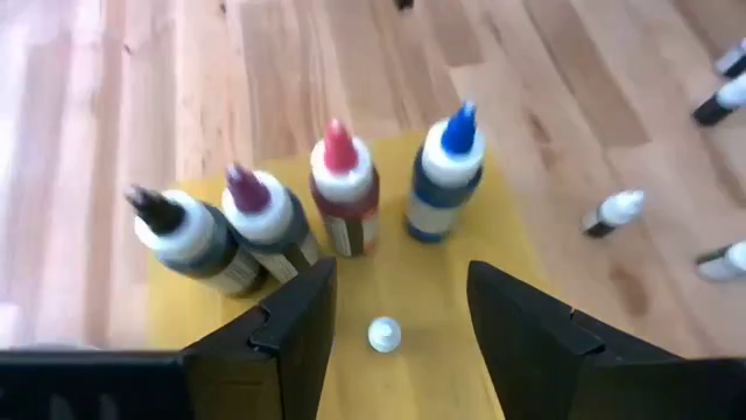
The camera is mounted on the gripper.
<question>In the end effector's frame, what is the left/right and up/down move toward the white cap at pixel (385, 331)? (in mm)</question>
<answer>Left: 6 millimeters, then down: 65 millimeters.</answer>
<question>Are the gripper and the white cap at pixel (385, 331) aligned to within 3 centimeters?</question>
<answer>No.</answer>
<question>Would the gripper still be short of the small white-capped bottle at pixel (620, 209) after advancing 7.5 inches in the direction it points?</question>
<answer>No.</answer>
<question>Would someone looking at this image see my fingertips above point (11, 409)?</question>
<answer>Yes.</answer>
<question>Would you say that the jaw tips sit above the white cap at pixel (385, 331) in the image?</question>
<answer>Yes.</answer>
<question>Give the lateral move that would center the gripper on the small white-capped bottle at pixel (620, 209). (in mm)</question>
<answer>Right: 134 millimeters.</answer>
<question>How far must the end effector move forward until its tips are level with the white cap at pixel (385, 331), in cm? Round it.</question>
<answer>6 centimeters.</answer>
